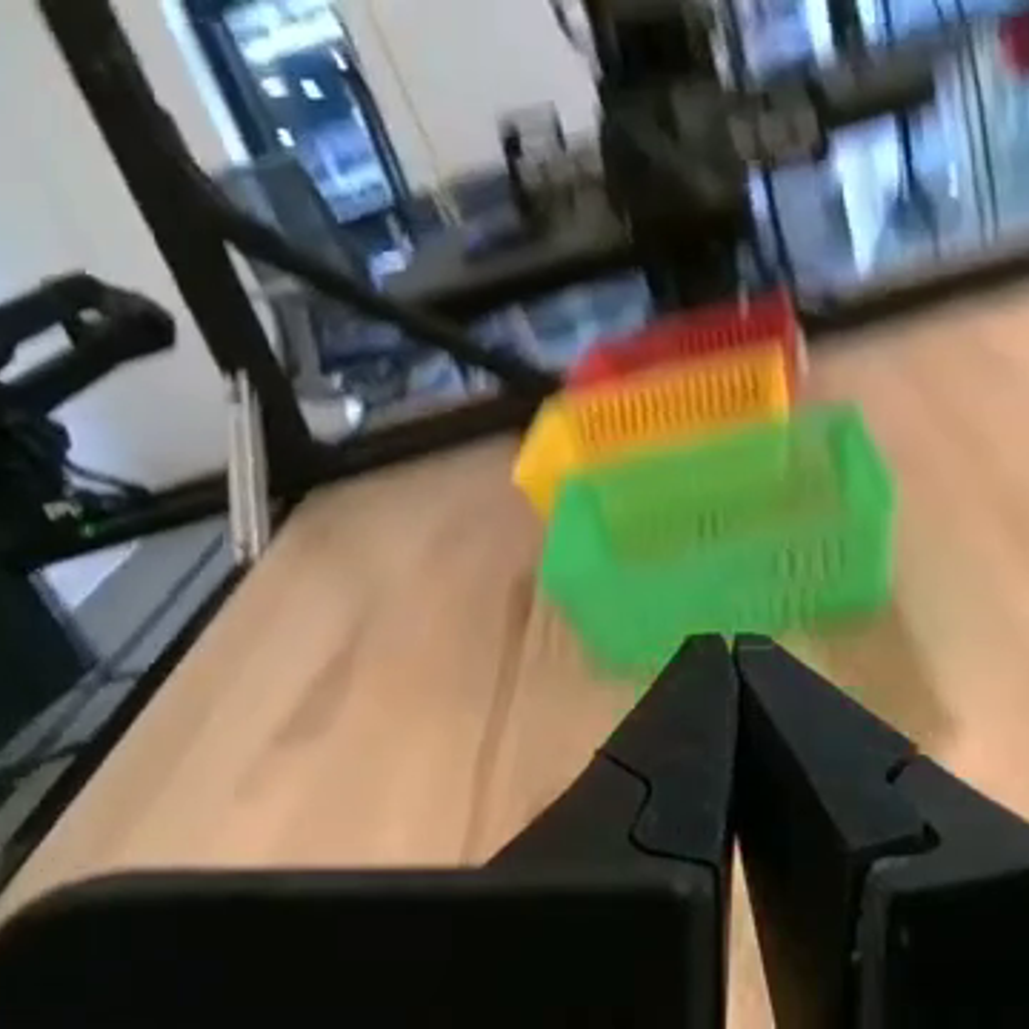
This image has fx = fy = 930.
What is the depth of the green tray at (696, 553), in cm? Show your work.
True span: about 14.7 cm
Opposite edges: (545, 588), (893, 495)
Span in the image = sqrt((893 - 545)^2 + (588 - 495)^2) = 360 px
Depth = focal length * true span / span in the image = 930 * 14.7 / 360 = 38.0 cm
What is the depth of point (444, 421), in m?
0.78
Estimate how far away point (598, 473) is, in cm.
46.8
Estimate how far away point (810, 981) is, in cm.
7.2
